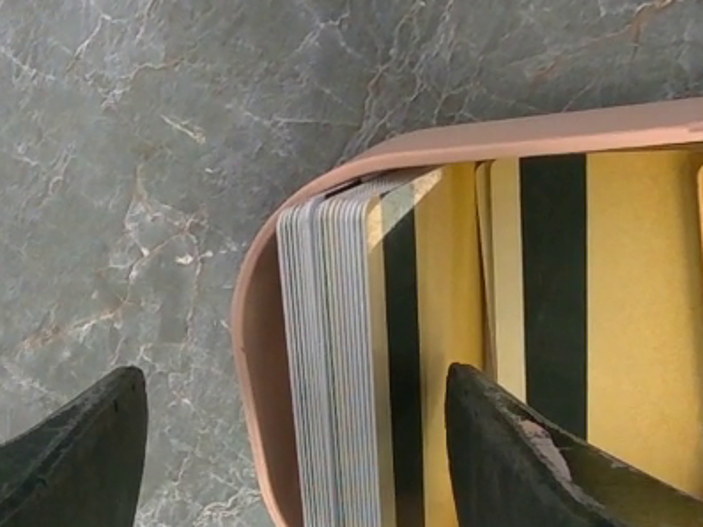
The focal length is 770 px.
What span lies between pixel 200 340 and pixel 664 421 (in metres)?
0.11

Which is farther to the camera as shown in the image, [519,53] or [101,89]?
[101,89]

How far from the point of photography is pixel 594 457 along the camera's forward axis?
0.316 feet

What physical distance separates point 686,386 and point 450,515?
0.183ft

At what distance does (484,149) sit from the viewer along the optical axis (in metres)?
0.13

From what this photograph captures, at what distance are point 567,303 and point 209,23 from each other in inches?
3.99

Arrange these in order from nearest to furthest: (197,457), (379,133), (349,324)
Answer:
1. (349,324)
2. (379,133)
3. (197,457)

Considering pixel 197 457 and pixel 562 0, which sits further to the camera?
pixel 197 457

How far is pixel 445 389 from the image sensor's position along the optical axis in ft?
0.52

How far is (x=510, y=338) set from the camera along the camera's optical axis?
6.55 inches

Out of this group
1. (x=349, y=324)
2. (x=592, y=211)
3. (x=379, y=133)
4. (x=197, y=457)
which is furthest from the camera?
(x=197, y=457)

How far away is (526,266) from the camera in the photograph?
16.0cm

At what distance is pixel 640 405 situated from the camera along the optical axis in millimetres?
159

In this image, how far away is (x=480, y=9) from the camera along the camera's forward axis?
162 millimetres

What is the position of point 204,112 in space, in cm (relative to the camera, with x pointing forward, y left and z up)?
(18.4, 3.6, 3.6)

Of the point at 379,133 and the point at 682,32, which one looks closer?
the point at 682,32

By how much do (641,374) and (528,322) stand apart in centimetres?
2.4

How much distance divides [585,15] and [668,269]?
2.10 inches

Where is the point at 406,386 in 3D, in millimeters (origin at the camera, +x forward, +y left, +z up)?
(140, -10, -22)

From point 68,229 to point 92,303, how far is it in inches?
0.85

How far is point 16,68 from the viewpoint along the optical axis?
193 millimetres

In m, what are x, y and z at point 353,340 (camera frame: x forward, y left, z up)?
(0.127, 0.000, -0.013)

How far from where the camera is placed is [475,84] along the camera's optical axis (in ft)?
0.55
